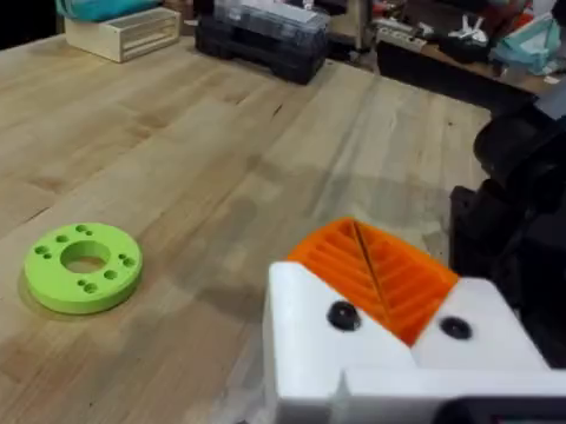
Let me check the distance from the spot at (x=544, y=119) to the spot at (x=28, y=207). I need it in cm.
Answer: 49.3 centimeters.
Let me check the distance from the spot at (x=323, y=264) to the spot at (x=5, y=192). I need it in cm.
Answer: 37.4 centimeters.
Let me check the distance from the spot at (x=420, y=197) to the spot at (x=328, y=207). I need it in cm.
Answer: 14.2 centimeters.
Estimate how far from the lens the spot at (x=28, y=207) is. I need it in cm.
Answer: 38.7 centimeters.
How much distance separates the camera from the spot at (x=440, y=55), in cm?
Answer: 172.6 centimeters.
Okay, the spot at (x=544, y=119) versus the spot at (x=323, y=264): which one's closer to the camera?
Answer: The spot at (x=323, y=264).
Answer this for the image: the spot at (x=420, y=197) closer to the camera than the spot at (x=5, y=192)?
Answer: No.
